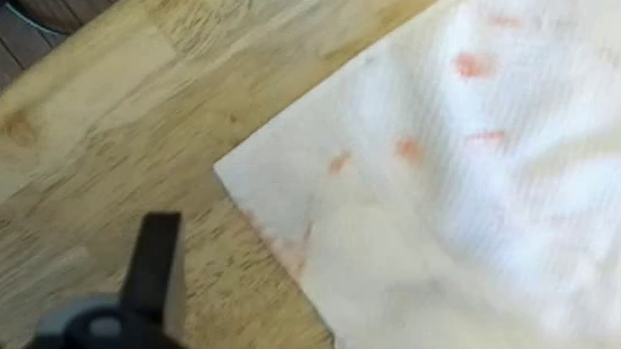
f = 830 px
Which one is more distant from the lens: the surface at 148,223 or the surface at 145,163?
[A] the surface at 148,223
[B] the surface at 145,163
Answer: [B] the surface at 145,163
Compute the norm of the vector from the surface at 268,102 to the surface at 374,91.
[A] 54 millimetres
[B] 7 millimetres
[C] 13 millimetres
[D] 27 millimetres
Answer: [A] 54 millimetres
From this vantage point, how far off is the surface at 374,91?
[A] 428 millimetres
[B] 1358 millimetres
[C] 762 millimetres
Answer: [A] 428 millimetres
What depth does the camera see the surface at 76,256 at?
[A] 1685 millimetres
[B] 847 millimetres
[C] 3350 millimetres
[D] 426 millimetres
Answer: [D] 426 millimetres
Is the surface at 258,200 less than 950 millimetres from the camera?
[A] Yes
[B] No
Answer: [A] Yes
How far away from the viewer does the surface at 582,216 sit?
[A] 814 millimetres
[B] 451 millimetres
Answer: [B] 451 millimetres
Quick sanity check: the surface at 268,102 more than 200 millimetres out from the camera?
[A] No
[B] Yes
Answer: [B] Yes
